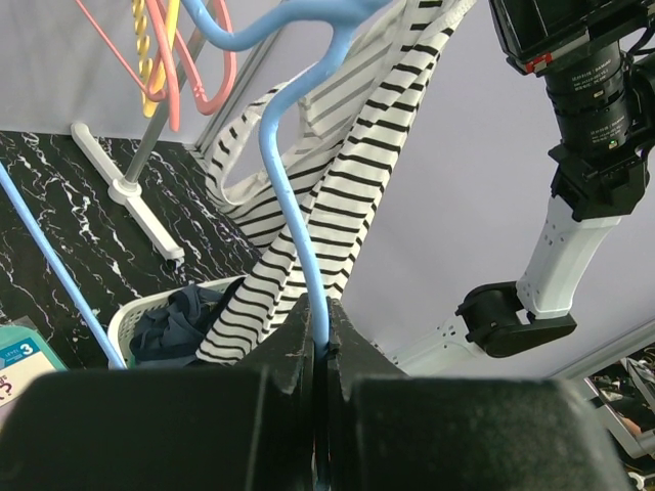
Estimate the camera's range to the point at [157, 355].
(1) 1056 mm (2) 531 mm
(2)
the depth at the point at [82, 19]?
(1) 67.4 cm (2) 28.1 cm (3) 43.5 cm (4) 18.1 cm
(1)
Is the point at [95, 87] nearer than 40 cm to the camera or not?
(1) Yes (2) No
(2)
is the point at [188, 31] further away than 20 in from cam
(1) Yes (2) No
(1)
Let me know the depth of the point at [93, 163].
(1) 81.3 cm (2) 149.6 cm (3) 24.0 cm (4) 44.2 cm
(1)
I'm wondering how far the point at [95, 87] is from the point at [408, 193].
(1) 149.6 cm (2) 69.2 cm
(2)
